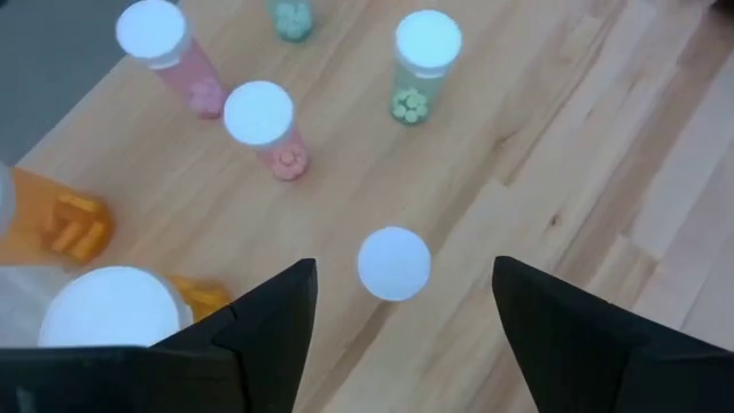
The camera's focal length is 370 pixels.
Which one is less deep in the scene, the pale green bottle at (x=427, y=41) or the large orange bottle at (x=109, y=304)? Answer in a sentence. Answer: Of the pale green bottle at (x=427, y=41) and the large orange bottle at (x=109, y=304), the one in front from the camera's view is the large orange bottle.
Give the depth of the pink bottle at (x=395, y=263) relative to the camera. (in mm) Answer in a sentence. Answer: From where the picture was taken, the pink bottle at (x=395, y=263) is about 131 mm away.
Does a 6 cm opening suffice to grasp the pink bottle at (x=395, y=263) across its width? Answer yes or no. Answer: yes
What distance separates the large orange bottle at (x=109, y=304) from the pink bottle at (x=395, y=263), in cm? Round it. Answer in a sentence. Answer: From the large orange bottle at (x=109, y=304) to the pink bottle at (x=395, y=263) it is 10 cm.
